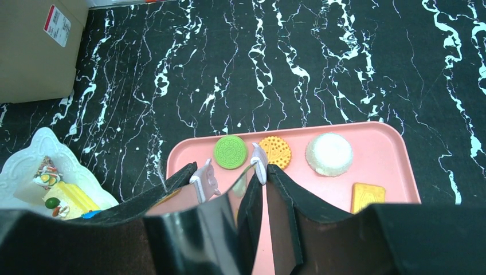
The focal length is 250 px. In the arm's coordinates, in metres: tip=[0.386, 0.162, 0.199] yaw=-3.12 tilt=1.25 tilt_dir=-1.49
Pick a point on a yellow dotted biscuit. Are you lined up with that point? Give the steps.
Yellow dotted biscuit: at (275, 147)
Spot straight below the gripper: (260, 205)
Error right in the image ≈ 0.025 m
Error up in the image ≈ 0.071 m
Image right, in the arm's axes = (cos(yaw), sin(yaw)) = (cos(-3.12), sin(-3.12)) = (-1.000, -0.022)
Image up, in the arm's axes = (-sin(yaw), cos(yaw)) = (0.022, -1.000)
Move = error right * image right + error up * image up = 0.025 * (-1.000, -0.022) + 0.071 * (0.022, -1.000) = (-0.023, -0.072) m
Target = tip + move = (0.386, 0.162) + (-0.023, -0.072) = (0.363, 0.090) m
Length of the move = sqrt((-0.023)^2 + (-0.072)^2) = 0.076 m
Lined up (within 0.02 m)? 0.076 >= 0.02, so no
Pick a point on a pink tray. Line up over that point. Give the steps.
Pink tray: at (380, 168)
Spot straight below the gripper: (260, 205)
Error right in the image ≈ 0.152 m
Error up in the image ≈ 0.039 m
Image right, in the arm's axes = (cos(yaw), sin(yaw)) = (cos(-3.12), sin(-3.12)) = (-1.000, -0.022)
Image up, in the arm's axes = (-sin(yaw), cos(yaw)) = (0.022, -1.000)
Move = error right * image right + error up * image up = 0.152 * (-1.000, -0.022) + 0.039 * (0.022, -1.000) = (-0.151, -0.042) m
Target = tip + move = (0.386, 0.162) + (-0.151, -0.042) = (0.235, 0.120) m
Length of the move = sqrt((-0.151)^2 + (-0.042)^2) = 0.157 m
Already lined up (within 0.02 m)? 0.157 >= 0.02, so no
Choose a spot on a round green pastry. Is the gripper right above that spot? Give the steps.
Round green pastry: at (230, 148)
Spot straight below the gripper: (260, 205)
Error right in the image ≈ -0.035 m
Error up in the image ≈ 0.073 m
Image right, in the arm's axes = (cos(yaw), sin(yaw)) = (cos(-3.12), sin(-3.12)) = (-1.000, -0.022)
Image up, in the arm's axes = (-sin(yaw), cos(yaw)) = (0.022, -1.000)
Move = error right * image right + error up * image up = -0.035 * (-1.000, -0.022) + 0.073 * (0.022, -1.000) = (0.037, -0.072) m
Target = tip + move = (0.386, 0.162) + (0.037, -0.072) = (0.423, 0.090) m
Length of the move = sqrt(0.037^2 + (-0.072)^2) = 0.081 m
Lined up (within 0.02 m)? 0.081 >= 0.02, so no
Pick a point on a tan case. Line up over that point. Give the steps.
Tan case: at (38, 62)
Spot straight below the gripper: (260, 205)
Error right in the image ≈ -0.296 m
Error up in the image ≈ 0.192 m
Image right, in the arm's axes = (cos(yaw), sin(yaw)) = (cos(-3.12), sin(-3.12)) = (-1.000, -0.022)
Image up, in the arm's axes = (-sin(yaw), cos(yaw)) = (0.022, -1.000)
Move = error right * image right + error up * image up = -0.296 * (-1.000, -0.022) + 0.192 * (0.022, -1.000) = (0.300, -0.185) m
Target = tip + move = (0.386, 0.162) + (0.300, -0.185) = (0.686, -0.023) m
Length of the move = sqrt(0.300^2 + (-0.185)^2) = 0.352 m
Already lined up (within 0.02 m)? 0.352 >= 0.02, so no
